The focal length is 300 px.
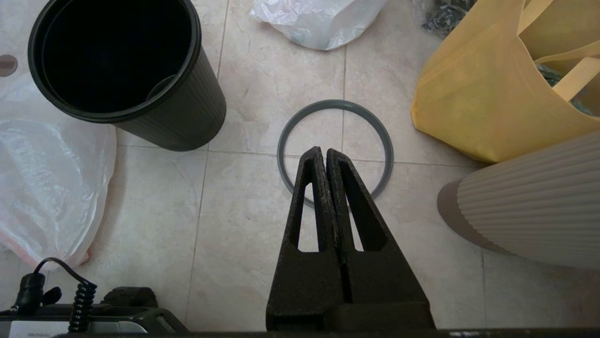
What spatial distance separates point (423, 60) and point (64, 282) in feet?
3.101

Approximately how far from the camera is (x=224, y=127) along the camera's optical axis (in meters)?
0.699

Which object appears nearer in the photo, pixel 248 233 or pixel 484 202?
pixel 484 202

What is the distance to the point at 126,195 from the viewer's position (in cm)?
66.7

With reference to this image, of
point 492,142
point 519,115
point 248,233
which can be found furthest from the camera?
point 248,233

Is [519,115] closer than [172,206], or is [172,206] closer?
[519,115]

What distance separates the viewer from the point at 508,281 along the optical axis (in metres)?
0.619

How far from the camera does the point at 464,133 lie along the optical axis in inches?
22.39

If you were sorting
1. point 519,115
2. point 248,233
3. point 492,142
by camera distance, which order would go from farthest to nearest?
point 248,233 > point 492,142 > point 519,115

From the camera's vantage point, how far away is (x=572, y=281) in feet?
2.039

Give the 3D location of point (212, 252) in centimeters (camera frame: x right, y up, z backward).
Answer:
(-18.6, -17.4, -64.0)

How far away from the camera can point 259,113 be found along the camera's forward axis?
0.703m

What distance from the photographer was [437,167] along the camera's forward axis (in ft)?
2.209

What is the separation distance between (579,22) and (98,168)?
2.752 feet

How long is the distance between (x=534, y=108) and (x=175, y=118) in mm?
523

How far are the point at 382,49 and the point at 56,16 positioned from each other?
2.092 feet

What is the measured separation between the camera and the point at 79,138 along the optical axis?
579 millimetres

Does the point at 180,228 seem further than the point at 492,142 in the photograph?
Yes

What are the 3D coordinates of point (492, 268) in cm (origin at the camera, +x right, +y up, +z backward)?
(40.5, -20.5, -62.5)

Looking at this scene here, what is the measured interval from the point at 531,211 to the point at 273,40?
2.049 ft

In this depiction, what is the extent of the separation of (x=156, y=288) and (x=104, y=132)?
0.345 meters

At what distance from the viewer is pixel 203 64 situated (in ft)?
1.591

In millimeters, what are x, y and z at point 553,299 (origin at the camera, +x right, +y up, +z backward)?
(523, -265, -612)
